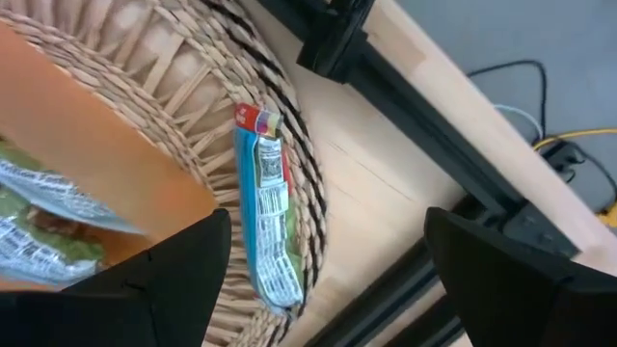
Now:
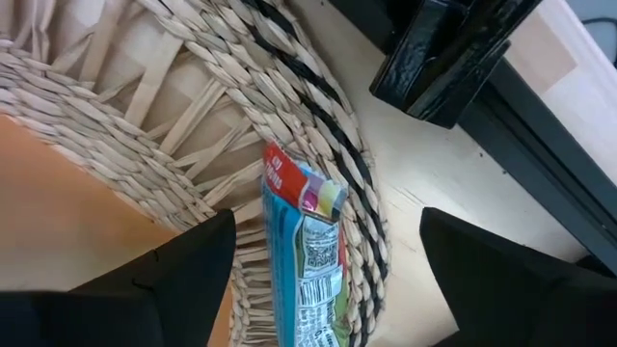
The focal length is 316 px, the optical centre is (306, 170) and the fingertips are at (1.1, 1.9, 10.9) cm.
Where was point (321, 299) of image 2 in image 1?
[274, 210]
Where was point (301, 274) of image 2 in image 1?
[259, 184]
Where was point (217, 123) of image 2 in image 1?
[203, 93]
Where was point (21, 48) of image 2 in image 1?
[80, 41]
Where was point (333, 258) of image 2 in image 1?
[279, 172]
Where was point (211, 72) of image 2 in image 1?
[202, 57]
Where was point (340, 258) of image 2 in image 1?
[285, 175]
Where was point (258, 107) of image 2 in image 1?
[232, 81]
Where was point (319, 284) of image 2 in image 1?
[272, 196]
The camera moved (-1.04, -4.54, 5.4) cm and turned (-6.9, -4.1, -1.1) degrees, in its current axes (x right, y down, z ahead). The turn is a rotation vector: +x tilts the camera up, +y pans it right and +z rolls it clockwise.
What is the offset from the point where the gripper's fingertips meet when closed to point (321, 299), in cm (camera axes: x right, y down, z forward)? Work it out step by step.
Same point in image 1: (274, 210)
Lens distortion: small
Corrected for the turn = (274, 210) rotated by (6.9, 4.1, 1.1) degrees = (297, 171)
Disparity in y = 171 − 299 = -128 px
Pixels from centre = 171 − 170 = 1 px
Depth = (focal length × move down − pixels from centre × move ahead) / disparity = (316 × (-4.54) − 1 × 5.4) / (-128) = (-1434.64 − 5.4) / (-128) = -1440.04 / (-128) = 11.3 cm
Right of the camera = (x − centre x) × depth / focal length = (321 − 306) × 11.3 / 316 = 0.5 cm
Down from the camera = (y − centre y) × depth / focal length = (299 − 170) × 11.3 / 316 = 4.6 cm
From the fingertips = (right, down, depth) − fingertips = (0.5, 4.6, 11.3) − (1.1, 1.9, 10.9) = (-0.6, 2.7, 0.4) cm
Is that point where the fingertips would close? no
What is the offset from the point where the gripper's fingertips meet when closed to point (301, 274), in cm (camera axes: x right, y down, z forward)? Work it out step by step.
Same point in image 1: (259, 184)
Lens distortion: small
Corrected for the turn = (259, 184) rotated by (6.9, 4.1, 1.1) degrees = (282, 145)
Disparity in y = 145 − 274 = -129 px
Pixels from centre = 145 − 170 = -25 px
Depth = (focal length × move down − pixels from centre × move ahead) / disparity = (316 × (-4.54) − (-25) × 5.4) / (-129) = (-1434.64 − (-135)) / (-129) = -1299.64 / (-129) = 10.1 cm
Right of the camera = (x − centre x) × depth / focal length = (301 − 306) × 10.1 / 316 = -0.2 cm
Down from the camera = (y − centre y) × depth / focal length = (274 − 170) × 10.1 / 316 = 3.3 cm
From the fingertips = (right, down, depth) − fingertips = (-0.2, 3.3, 10.1) − (1.1, 1.9, 10.9) = (-1.3, 1.4, -0.8) cm
Is that point where the fingertips would close? maybe
